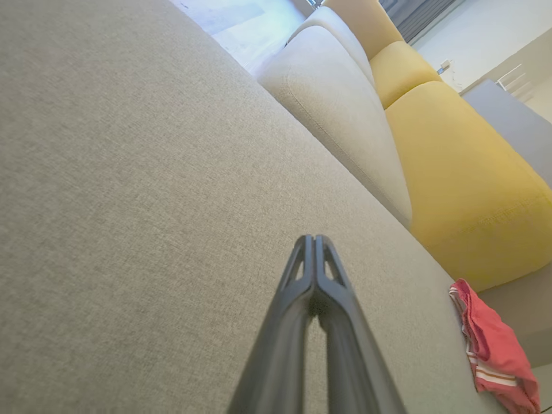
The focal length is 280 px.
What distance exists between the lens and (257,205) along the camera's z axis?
0.836 ft

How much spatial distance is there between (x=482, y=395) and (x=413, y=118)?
3.916 feet

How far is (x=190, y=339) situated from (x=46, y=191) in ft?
0.361

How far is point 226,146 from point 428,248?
719mm

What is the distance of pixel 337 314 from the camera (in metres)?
0.070

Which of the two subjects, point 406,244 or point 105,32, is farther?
point 406,244

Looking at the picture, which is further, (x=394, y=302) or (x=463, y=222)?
(x=463, y=222)

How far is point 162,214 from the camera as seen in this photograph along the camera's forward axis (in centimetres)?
19.2

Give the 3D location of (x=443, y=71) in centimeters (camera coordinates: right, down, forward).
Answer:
(127.4, -104.2, 201.6)

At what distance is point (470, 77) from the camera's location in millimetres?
1678

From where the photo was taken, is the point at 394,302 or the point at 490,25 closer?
the point at 394,302

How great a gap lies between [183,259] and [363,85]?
1.205 m

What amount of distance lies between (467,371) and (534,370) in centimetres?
70.7

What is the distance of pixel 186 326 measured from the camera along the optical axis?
16.8cm

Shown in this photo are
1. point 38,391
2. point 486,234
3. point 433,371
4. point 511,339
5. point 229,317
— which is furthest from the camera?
point 486,234

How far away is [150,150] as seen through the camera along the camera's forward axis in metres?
0.213

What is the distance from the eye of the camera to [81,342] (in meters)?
0.137

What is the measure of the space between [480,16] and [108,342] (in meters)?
3.133

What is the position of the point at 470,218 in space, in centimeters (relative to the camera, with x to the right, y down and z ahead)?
(52.7, 2.9, 70.0)

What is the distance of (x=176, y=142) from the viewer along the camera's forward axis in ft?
0.765

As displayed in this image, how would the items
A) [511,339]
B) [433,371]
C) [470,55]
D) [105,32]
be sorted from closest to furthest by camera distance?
[105,32] → [433,371] → [511,339] → [470,55]

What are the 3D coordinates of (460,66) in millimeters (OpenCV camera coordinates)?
(1310, -1009, 1865)

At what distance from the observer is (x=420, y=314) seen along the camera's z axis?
352 mm
